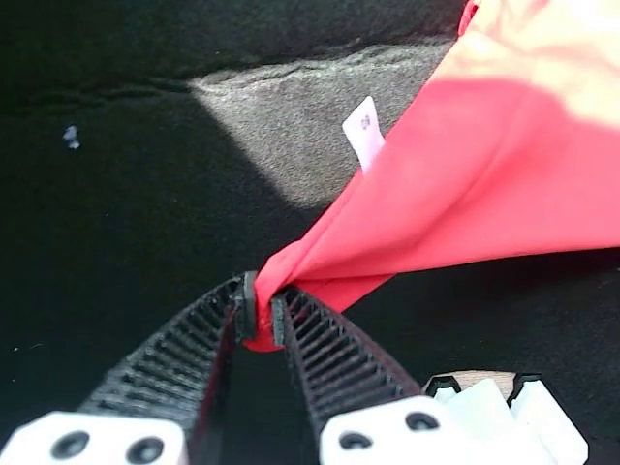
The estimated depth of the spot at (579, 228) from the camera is 8 inches.
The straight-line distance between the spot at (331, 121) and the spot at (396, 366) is 7 inches.
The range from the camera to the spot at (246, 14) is 10 inches.
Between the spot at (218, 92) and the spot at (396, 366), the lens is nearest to the spot at (396, 366).
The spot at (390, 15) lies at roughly 9 inches from the camera.
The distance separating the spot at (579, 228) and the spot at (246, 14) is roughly 8 inches.
